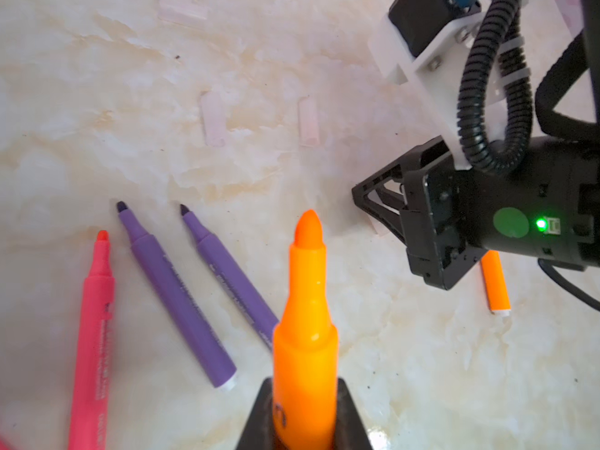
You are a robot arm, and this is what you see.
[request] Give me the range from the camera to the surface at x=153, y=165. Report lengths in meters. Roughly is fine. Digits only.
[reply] 0.21
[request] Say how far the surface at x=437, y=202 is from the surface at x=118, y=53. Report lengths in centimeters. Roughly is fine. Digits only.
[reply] 24
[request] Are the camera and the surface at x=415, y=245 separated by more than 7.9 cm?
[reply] Yes
